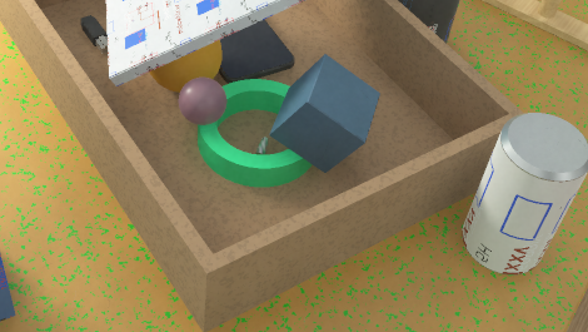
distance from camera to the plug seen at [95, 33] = 79.2 cm
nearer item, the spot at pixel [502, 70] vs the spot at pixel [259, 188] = the spot at pixel [259, 188]
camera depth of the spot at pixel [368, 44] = 82.1 cm
